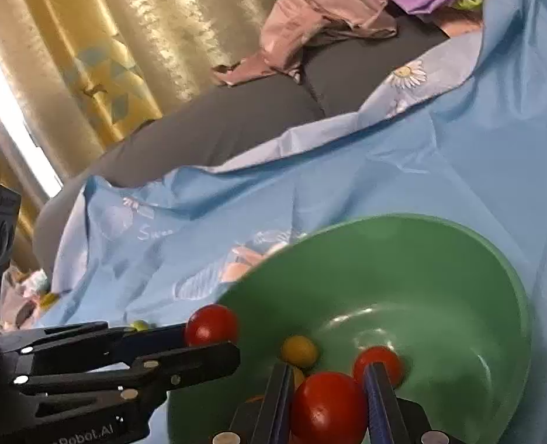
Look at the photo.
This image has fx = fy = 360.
Q1. Quick one: depth of the spot at pixel (96, 59)?
A1. Roughly 98.8 cm

Q2. Is the separation between the spot at pixel (240, 167) and the camera under 140 cm? Return a boolean.
A2. True

Q3. Is the spot at pixel (460, 37) less than 31 cm out from the lens? Return a boolean.
A3. False

Q4. In this picture, how far from the camera is the spot at pixel (369, 30)?
A4. Roughly 55.1 cm

Q5. what is distance between the spot at pixel (240, 167) and the spot at pixel (369, 30)
A5. Roughly 33.6 cm

Q6. What's the camera depth reading for the spot at pixel (288, 93)?
A6. Roughly 64.4 cm

Q7. depth from camera for the spot at pixel (230, 232)
A7. Roughly 53.8 cm

